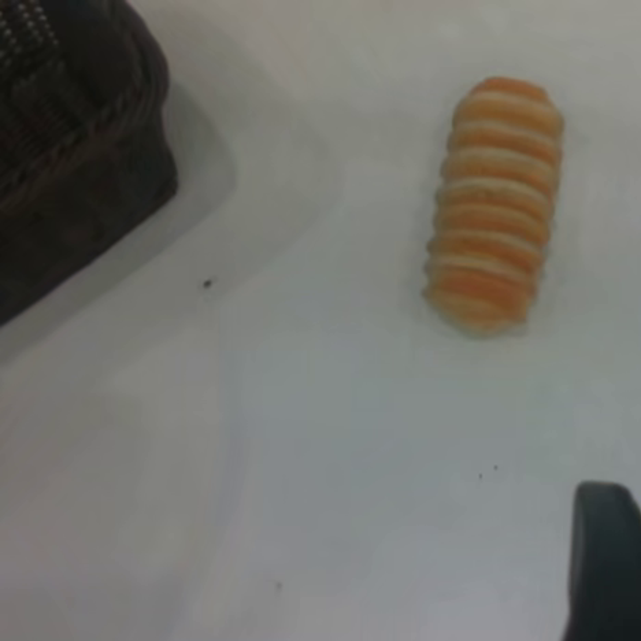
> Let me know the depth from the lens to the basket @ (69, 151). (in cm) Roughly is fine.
40 cm.
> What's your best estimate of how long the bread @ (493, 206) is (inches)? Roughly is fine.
6 in.
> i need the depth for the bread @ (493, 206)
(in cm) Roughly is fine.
42 cm.
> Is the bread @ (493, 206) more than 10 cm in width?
No.
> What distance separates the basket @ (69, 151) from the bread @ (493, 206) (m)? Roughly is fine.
0.21 m.
